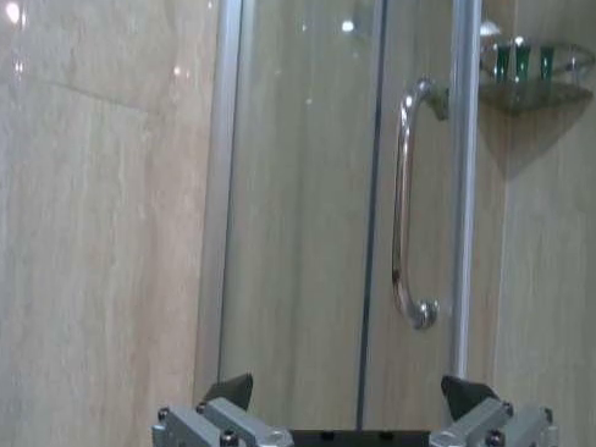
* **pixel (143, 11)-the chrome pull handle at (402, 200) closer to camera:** the chrome pull handle at (402, 200)
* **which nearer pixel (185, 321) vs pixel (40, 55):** pixel (40, 55)
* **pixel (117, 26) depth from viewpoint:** 24.6 in
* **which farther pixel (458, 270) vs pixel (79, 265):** pixel (79, 265)
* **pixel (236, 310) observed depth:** 26.3 in
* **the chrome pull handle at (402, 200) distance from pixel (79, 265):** 19.1 in
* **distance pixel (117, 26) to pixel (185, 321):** 13.8 in
